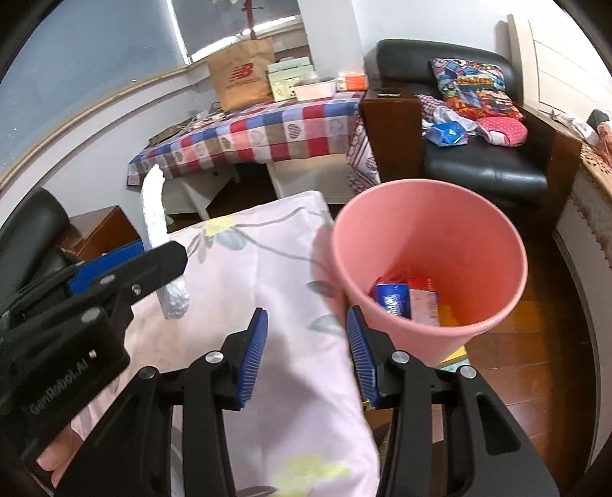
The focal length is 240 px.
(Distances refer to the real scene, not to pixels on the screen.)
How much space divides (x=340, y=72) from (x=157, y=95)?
1188 mm

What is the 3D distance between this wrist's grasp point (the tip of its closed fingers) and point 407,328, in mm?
83

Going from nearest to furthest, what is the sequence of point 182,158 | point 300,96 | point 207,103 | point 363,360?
point 363,360
point 300,96
point 182,158
point 207,103

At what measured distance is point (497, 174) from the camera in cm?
57.4

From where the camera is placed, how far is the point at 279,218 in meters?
0.327

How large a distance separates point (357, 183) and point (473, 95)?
0.675 metres

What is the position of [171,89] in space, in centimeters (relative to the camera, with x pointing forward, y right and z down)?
(115.3, -95.3, -114.6)

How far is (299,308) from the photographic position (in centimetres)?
23.0

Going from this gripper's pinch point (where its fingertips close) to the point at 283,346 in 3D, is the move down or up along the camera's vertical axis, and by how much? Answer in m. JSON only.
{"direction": "down", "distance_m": 0.050}

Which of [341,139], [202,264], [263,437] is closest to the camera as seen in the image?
[263,437]

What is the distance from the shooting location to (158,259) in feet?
0.311

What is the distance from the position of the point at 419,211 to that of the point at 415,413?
12.39 inches

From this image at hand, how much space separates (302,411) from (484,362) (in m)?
0.664

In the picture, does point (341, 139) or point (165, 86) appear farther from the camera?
point (165, 86)

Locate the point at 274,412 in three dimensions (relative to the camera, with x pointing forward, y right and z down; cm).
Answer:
(16.3, -2.7, 13.4)

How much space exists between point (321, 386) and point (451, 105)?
3.519ft

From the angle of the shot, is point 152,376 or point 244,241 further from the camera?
point 244,241

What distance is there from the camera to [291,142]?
793 mm

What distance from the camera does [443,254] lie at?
0.332 metres

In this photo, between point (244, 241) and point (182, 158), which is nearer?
point (244, 241)

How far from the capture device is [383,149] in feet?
2.232

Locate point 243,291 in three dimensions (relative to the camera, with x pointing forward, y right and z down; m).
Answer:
(0.264, -0.074, 0.046)

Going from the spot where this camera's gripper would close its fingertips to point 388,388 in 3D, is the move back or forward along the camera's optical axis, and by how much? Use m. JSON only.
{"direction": "back", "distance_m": 0.063}

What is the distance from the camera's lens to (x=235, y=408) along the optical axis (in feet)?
0.208

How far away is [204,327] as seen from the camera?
9.55 inches

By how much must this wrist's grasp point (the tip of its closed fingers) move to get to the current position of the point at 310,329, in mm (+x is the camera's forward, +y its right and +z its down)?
(81, 2, 35)

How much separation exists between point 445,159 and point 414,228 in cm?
49.3
